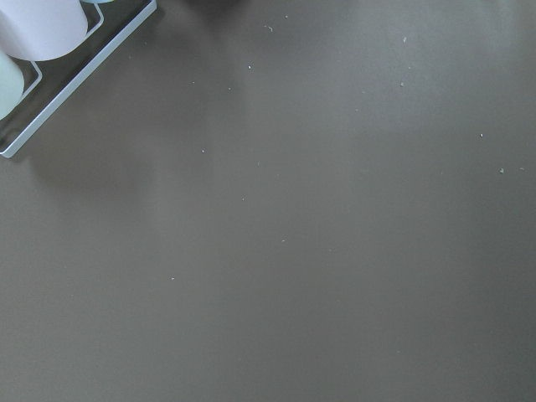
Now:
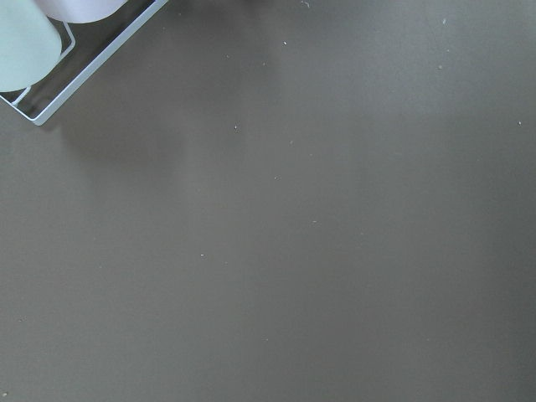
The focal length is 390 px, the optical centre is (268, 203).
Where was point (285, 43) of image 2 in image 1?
[250, 67]
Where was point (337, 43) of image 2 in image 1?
[300, 66]
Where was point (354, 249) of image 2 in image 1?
[324, 265]
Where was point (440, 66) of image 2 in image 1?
[402, 83]
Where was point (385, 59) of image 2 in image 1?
[348, 78]
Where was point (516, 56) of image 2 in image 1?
[475, 70]
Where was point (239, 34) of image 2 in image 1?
[205, 61]
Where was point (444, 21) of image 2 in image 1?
[404, 39]
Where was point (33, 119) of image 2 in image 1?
[2, 152]
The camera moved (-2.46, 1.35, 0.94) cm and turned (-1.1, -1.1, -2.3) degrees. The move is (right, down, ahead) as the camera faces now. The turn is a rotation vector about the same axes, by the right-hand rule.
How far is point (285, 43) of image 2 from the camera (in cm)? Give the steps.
Same point in image 1: (250, 67)
Lens distortion: small
With the camera's turn undone = (250, 67) rotated by (1.1, 1.1, 2.3) degrees = (263, 58)
Parallax in x = 263 - 285 = -22 px
Pixels from centre = 263 - 268 = -5 px
Depth = (focal length * move right - pixels from centre * move ahead) / parallax = (390 * (-2.46) - (-5) * 0.94) / (-22) = (-959.4 - (-4.7)) / (-22) = -954.7 / (-22) = 43.4 cm
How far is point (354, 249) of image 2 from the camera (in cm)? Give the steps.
Same point in image 1: (324, 265)
Lens distortion: small
With the camera's turn undone = (324, 265) rotated by (1.1, 1.1, 2.3) degrees = (329, 260)
Parallax in x = 329 - 354 = -25 px
Pixels from centre = 329 - 268 = 61 px
Depth = (focal length * move right - pixels from centre * move ahead) / parallax = (390 * (-2.46) - 61 * 0.94) / (-25) = (-959.4 - 57.34) / (-25) = -1016.74 / (-25) = 40.7 cm
